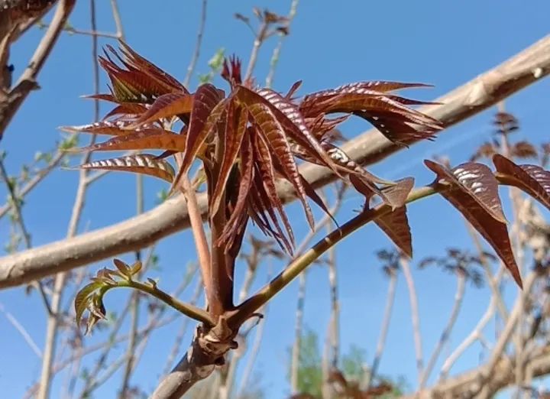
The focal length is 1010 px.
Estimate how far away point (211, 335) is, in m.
0.416
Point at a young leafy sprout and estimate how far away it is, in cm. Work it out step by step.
Location: (247, 137)
Opposite edges: (64, 128), (431, 137)
Span in pixels = sqrt((431 - 64)^2 + (137 - 128)^2) = 367 px
Real span ≈ 15.4 cm
Distance = focal length * real span / span in pixels = 1010 * 15.4 / 367 = 42.4 cm
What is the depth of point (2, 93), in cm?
65.7
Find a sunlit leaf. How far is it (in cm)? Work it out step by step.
Location: (479, 206)
Opposite edges: (428, 160), (522, 284)
Span in pixels = sqrt((522 - 428)^2 + (284 - 160)^2) = 156 px
Real span ≈ 6.8 cm
Distance = focal length * real span / span in pixels = 1010 * 6.8 / 156 = 44.0 cm
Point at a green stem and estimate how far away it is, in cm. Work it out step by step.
Location: (318, 253)
Opposite edges: (229, 320), (437, 184)
Span in pixels = sqrt((437 - 229)^2 + (320 - 184)^2) = 249 px
Real span ≈ 10.5 cm
Distance = focal length * real span / span in pixels = 1010 * 10.5 / 249 = 42.6 cm
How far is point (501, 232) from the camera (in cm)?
43.8
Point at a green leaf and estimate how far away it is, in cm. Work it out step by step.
Location: (85, 299)
Opposite edges: (76, 324), (95, 281)
Span in pixels = sqrt((95 - 76)^2 + (324 - 281)^2) = 47 px
Real span ≈ 2.0 cm
Distance = focal length * real span / span in pixels = 1010 * 2.0 / 47 = 43.0 cm
